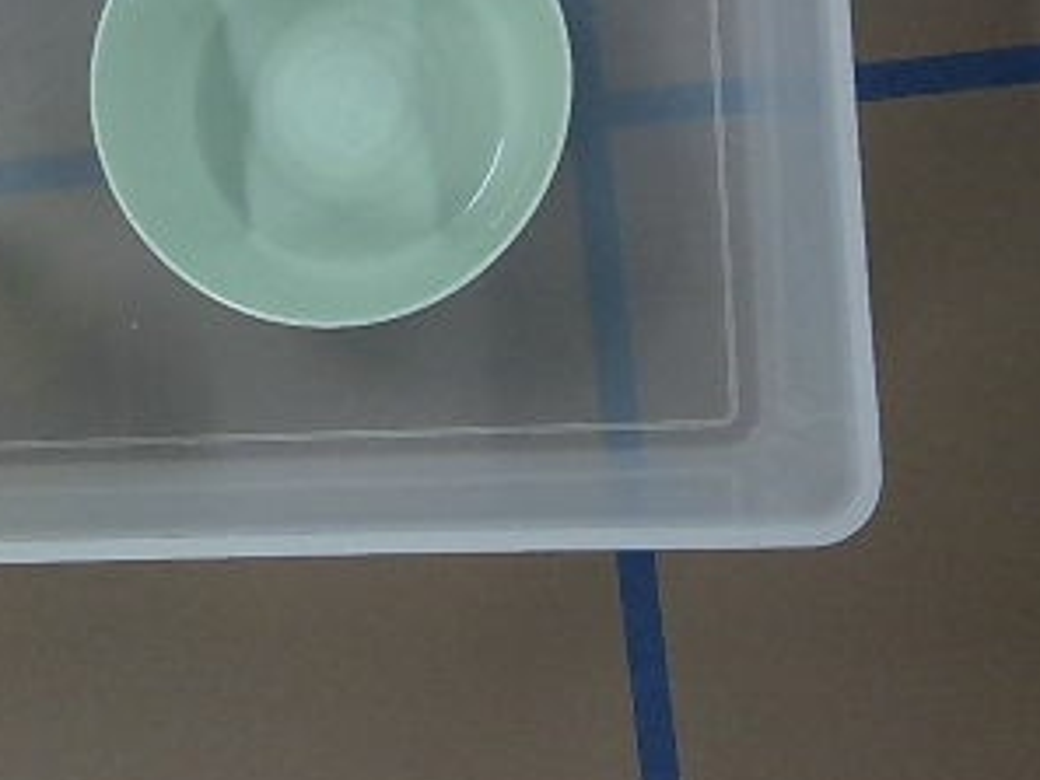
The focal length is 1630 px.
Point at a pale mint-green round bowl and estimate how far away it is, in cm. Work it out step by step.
Pixel: (334, 47)
Opposite edges: (92, 87), (569, 87)
Apparent size = 569 - 92 = 477 px
True size ≈ 12.0 cm
Depth = focal length * true size / apparent size = 1630 * 12.0 / 477 = 41.0 cm
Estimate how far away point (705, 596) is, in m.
0.43
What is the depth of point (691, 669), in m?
0.43
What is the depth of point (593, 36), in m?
0.44
